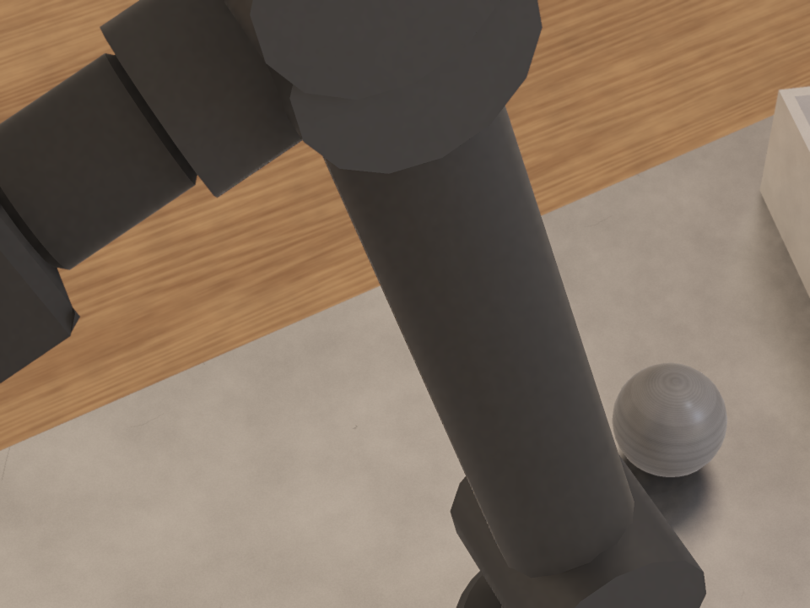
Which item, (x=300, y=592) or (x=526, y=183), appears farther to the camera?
(x=300, y=592)

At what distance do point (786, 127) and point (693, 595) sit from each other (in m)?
0.35

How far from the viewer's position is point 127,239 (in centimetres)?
243.2

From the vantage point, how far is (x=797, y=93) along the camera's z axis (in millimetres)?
1077

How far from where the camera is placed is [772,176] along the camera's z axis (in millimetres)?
1107

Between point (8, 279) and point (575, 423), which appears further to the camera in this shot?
point (575, 423)

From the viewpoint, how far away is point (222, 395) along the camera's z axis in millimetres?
1015

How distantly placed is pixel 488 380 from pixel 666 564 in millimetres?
155

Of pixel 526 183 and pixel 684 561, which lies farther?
pixel 684 561

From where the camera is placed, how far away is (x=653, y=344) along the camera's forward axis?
1044mm

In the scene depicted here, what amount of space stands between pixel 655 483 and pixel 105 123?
499 millimetres

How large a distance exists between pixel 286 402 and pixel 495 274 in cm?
39.1

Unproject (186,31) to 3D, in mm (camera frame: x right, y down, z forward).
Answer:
(-61, -76, 542)

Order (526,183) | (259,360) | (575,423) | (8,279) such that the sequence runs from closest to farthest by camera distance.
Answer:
(8,279)
(526,183)
(575,423)
(259,360)

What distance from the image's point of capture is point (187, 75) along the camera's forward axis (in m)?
0.54

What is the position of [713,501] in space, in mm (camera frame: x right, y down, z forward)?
(154, 99, 968)

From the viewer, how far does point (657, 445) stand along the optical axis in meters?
0.94

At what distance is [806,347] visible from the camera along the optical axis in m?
1.04

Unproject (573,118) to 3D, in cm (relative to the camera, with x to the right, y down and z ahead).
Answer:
(22.7, -24.9, 260.7)

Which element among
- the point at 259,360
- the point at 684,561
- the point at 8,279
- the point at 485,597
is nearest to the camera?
the point at 8,279

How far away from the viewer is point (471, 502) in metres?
0.83

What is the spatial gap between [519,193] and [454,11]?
108 millimetres

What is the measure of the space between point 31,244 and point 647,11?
2305 mm
